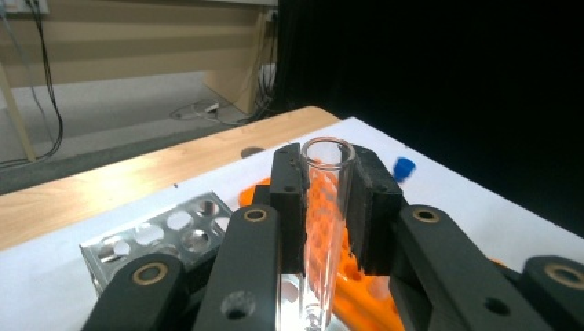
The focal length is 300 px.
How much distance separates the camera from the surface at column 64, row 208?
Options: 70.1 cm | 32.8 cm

32.8 cm

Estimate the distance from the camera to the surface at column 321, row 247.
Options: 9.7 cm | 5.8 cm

9.7 cm

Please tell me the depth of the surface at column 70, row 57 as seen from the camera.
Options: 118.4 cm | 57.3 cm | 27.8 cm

118.4 cm

